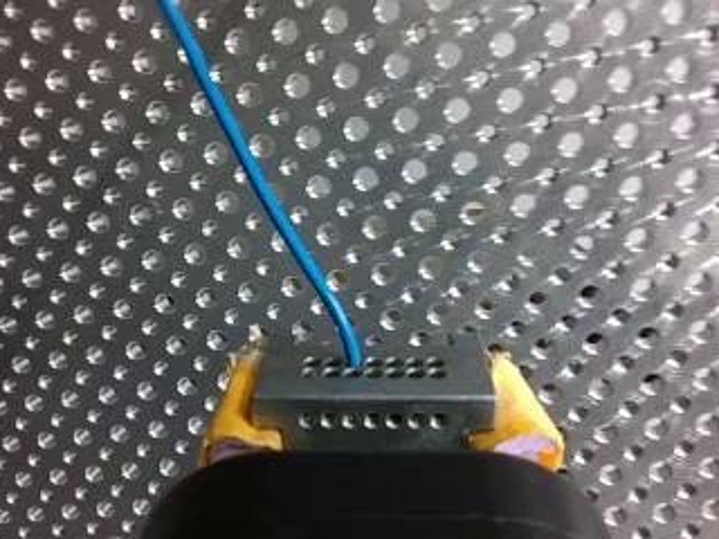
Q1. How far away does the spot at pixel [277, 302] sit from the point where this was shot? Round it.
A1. The distance from the camera to the spot at pixel [277, 302] comes out to 29 centimeters.

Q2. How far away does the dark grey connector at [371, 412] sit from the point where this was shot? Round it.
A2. The distance from the camera to the dark grey connector at [371, 412] comes out to 11 centimeters.

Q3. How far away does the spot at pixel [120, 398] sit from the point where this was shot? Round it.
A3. The distance from the camera to the spot at pixel [120, 398] comes out to 32 centimeters.

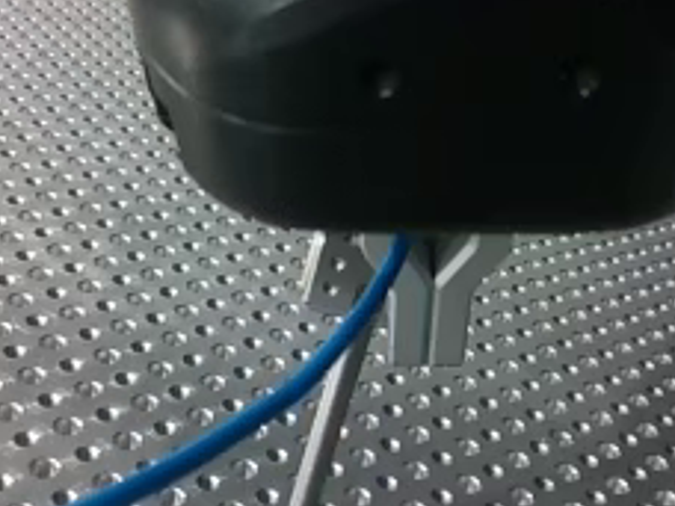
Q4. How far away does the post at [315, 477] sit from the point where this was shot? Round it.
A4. The distance from the camera to the post at [315, 477] comes out to 24 centimeters.

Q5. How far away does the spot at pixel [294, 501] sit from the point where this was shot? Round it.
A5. The distance from the camera to the spot at pixel [294, 501] comes out to 25 centimeters.

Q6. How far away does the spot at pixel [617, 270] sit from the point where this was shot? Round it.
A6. The distance from the camera to the spot at pixel [617, 270] comes out to 50 centimeters.

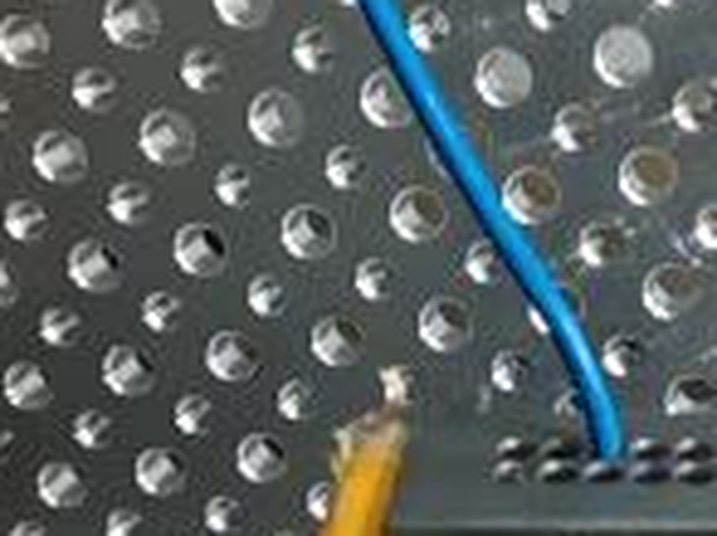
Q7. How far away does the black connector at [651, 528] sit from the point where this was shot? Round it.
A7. The distance from the camera to the black connector at [651, 528] comes out to 11 centimeters.

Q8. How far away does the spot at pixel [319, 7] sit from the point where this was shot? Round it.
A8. The distance from the camera to the spot at pixel [319, 7] comes out to 24 centimeters.

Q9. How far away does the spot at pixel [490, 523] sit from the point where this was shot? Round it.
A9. The distance from the camera to the spot at pixel [490, 523] comes out to 11 centimeters.

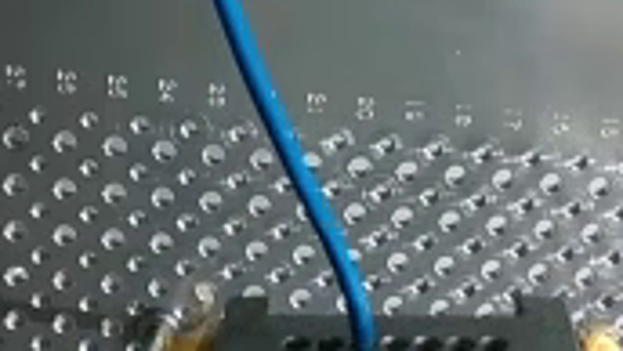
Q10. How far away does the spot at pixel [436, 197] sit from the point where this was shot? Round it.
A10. The distance from the camera to the spot at pixel [436, 197] comes out to 45 centimeters.

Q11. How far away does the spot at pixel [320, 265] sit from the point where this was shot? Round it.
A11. The distance from the camera to the spot at pixel [320, 265] comes out to 46 centimeters.

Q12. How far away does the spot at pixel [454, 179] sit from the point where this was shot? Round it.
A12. The distance from the camera to the spot at pixel [454, 179] comes out to 45 centimeters.

